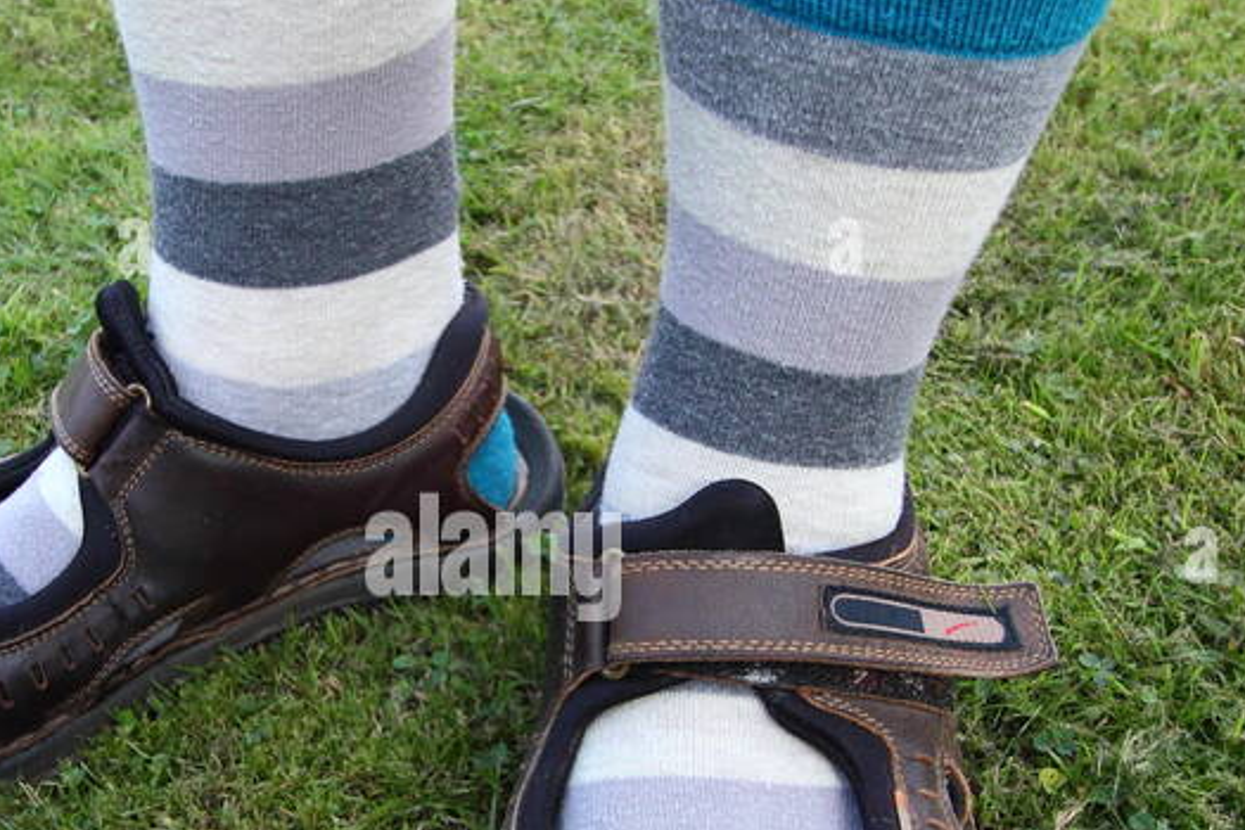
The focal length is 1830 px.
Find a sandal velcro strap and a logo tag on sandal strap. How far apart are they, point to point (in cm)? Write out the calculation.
Sandal velcro strap: at (812, 620), depth ≈ 42.5 cm
Logo tag on sandal strap: at (921, 622), depth ≈ 43.0 cm
Difference in the image plane ≈ 2.6 cm
Depth difference = 43.0 - 42.5 = 0.5 cm
Straight-line distance = √(difference in the image plane² + depth difference²) = √(2.6² + 0.5²) = 2.6 cm
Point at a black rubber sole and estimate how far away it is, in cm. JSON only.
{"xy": [13, 764], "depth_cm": 49.6}
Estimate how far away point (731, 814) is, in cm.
42.6
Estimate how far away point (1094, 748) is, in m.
0.504
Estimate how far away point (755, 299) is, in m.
0.416
